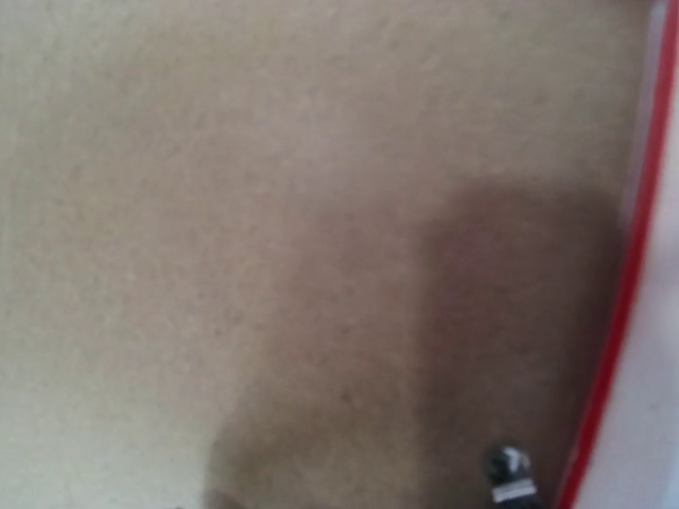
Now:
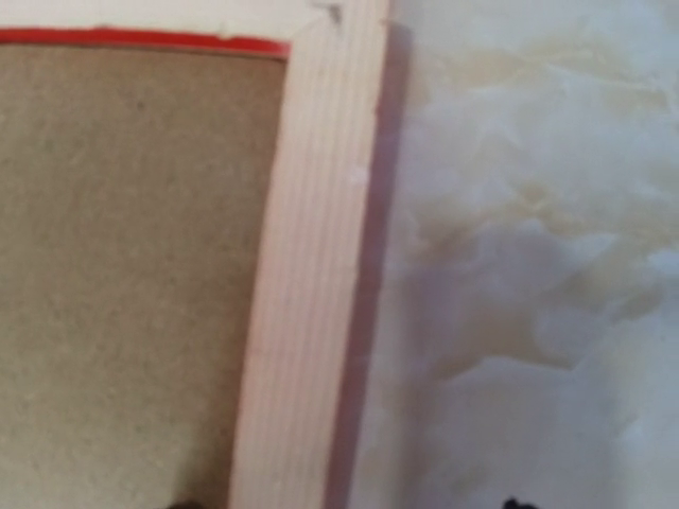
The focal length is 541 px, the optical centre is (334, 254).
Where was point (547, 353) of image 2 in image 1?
out of view
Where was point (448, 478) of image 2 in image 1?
out of view
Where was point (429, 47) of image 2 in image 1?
out of view
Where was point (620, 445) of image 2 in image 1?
out of view
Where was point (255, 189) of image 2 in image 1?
[634, 64]
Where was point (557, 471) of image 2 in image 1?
out of view
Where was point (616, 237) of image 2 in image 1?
out of view
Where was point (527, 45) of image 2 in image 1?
out of view
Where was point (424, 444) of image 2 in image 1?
out of view
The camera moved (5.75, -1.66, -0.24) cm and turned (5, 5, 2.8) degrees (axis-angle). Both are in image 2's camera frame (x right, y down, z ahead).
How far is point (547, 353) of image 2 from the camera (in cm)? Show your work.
In image 1: out of view, so can't triangulate
Depth ≈ 10.1 cm
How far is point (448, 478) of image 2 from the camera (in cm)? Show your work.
In image 1: out of view, so can't triangulate
Depth ≈ 10.2 cm
